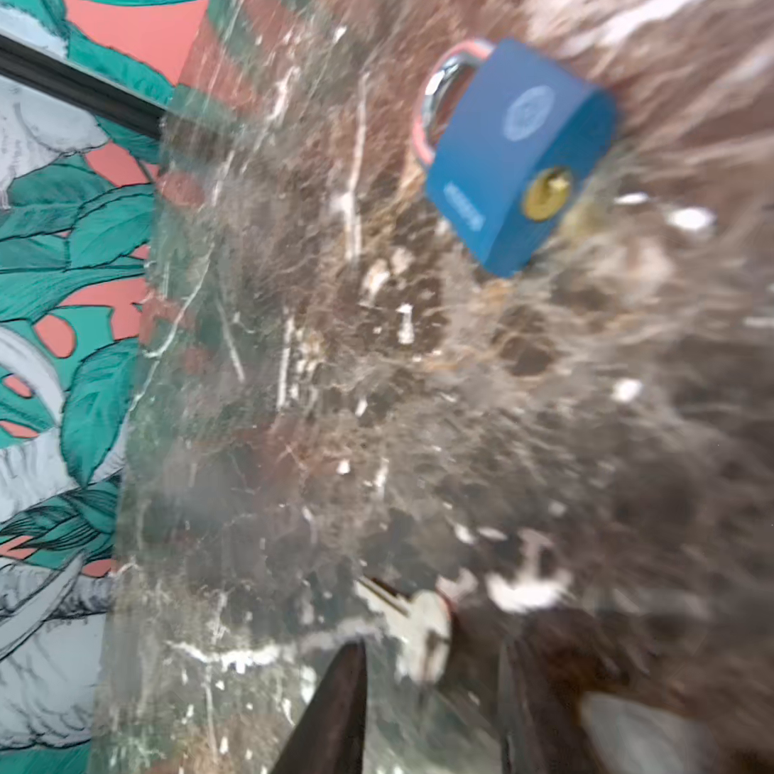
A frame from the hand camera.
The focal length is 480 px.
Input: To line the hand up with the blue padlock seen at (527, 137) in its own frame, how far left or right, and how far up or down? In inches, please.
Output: The gripper should go 0.8 inches right and 3.4 inches up.
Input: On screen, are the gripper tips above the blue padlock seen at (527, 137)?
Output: No.
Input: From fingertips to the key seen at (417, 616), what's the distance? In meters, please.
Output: Around 0.028 meters to the key seen at (417, 616).
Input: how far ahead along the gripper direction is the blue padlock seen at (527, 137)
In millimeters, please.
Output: Around 44 millimeters forward.
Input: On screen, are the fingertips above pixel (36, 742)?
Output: Yes.
